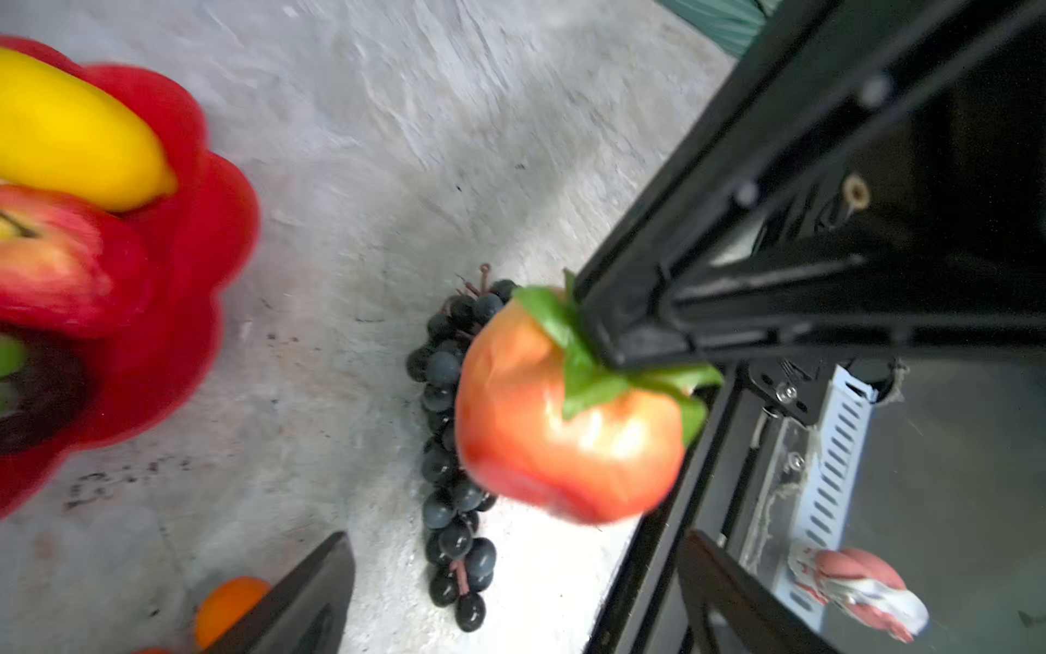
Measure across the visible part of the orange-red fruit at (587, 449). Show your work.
Physical span ≈ 5.2 cm
Endpoints: (462, 371), (663, 497)
Span in pixels = sqrt((663 - 462)^2 + (497 - 371)^2) = 237 px
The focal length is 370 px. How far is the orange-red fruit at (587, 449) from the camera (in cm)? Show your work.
Depth = focal length * physical span / span in pixels = 370 * 5.2 / 237 = 8.1 cm
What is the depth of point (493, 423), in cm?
7.6
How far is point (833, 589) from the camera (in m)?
0.222
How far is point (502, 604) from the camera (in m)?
0.224
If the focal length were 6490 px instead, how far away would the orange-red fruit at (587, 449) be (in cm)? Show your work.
Depth = focal length * physical span / span in pixels = 6490 * 5.2 / 237 = 142.4 cm
